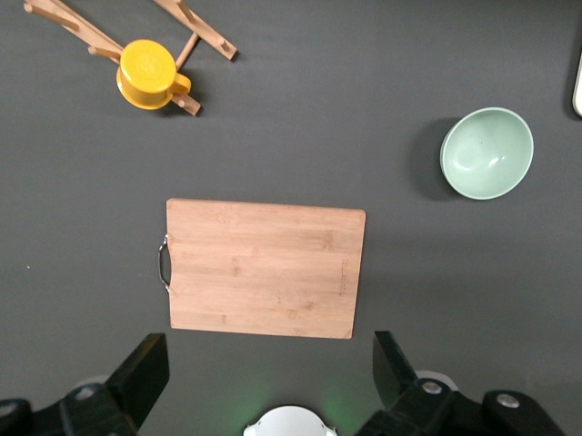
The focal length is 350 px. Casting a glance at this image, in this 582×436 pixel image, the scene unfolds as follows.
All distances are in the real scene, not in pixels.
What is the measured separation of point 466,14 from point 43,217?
0.760 metres

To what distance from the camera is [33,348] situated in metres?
0.666

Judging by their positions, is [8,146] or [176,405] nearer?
[8,146]

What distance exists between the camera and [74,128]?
1.862ft

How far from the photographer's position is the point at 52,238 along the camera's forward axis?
613 mm

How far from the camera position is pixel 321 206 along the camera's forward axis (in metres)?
0.596

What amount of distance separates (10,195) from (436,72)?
2.393 feet

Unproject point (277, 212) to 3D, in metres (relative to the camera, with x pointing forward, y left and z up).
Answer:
(0.586, 0.026, 0.016)

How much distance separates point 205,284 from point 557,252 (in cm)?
62.1

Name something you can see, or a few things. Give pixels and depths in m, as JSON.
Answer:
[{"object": "wooden cutting board", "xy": [265, 267], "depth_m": 0.611}]

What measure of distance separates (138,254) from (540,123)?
2.316ft

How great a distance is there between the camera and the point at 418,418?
3.46 inches

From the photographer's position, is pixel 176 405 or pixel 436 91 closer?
pixel 436 91

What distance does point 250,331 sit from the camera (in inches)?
25.34

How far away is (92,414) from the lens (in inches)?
3.67

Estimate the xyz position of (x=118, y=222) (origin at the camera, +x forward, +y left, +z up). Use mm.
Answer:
(606, 302, -2)

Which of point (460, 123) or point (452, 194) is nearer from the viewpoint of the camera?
point (460, 123)

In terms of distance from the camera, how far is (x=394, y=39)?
1.746ft
